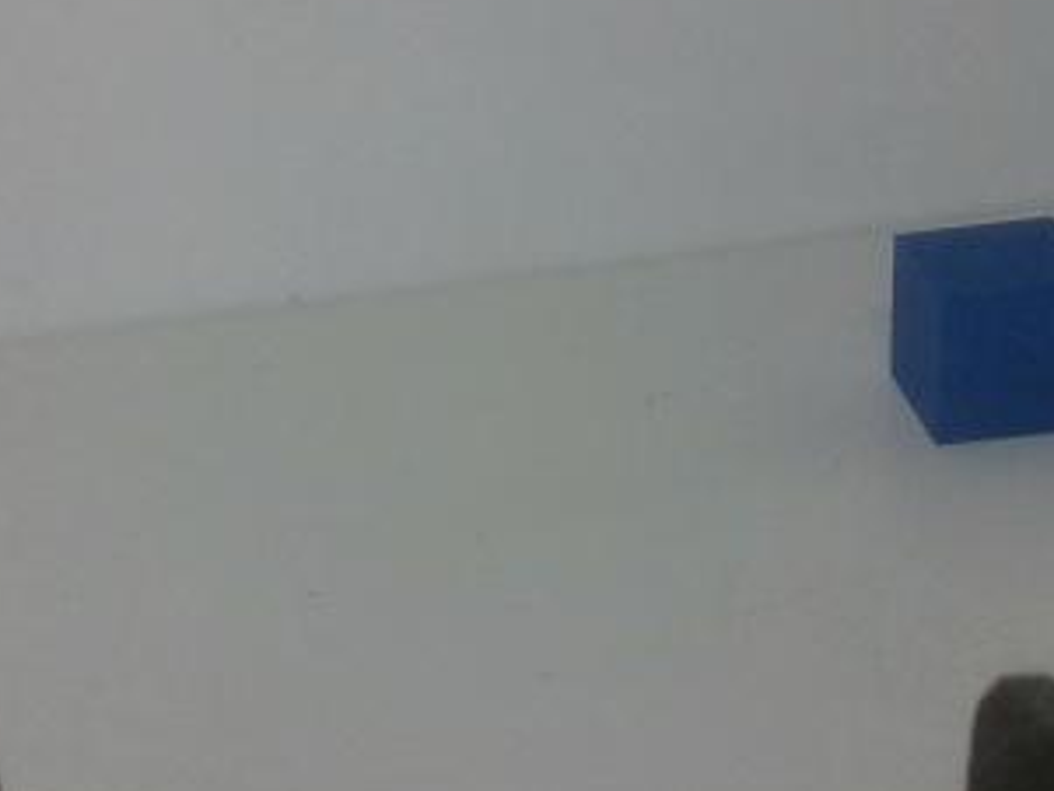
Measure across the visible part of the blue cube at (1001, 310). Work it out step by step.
Physical size: about 7.2 cm
Opposite edges: (1001, 222), (1001, 439)
Size in the image = 439 - 222 = 217 px
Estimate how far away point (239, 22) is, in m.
0.609
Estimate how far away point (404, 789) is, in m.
0.390
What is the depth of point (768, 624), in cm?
42.9
